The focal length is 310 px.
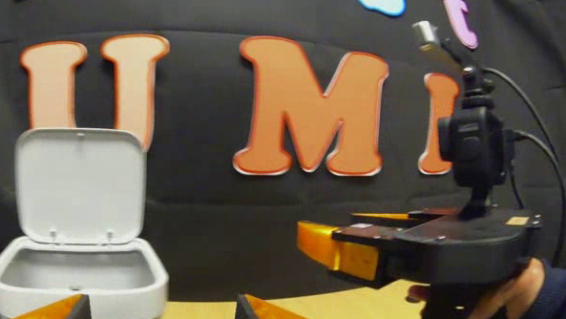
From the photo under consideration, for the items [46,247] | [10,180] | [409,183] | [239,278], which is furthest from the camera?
[409,183]

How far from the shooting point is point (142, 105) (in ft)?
1.827

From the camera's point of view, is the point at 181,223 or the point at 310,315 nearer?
the point at 181,223

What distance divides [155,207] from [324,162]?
1.302 feet

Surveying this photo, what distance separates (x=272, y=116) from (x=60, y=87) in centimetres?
47.0

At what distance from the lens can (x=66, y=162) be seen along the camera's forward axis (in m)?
0.382

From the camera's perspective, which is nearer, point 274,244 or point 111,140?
point 111,140

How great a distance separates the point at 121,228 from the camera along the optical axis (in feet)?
1.458

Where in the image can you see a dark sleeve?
[556,299]

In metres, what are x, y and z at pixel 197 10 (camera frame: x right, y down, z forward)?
(-0.164, -0.384, 0.597)

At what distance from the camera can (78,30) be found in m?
0.515

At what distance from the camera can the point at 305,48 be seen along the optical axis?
672 millimetres

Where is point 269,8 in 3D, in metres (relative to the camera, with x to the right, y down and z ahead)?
(-0.001, -0.400, 0.650)

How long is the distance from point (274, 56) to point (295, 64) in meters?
0.051

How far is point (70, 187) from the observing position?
0.390 meters

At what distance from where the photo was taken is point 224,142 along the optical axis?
0.623m

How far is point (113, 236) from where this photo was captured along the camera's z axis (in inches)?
17.22

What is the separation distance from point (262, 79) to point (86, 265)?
1.768 ft
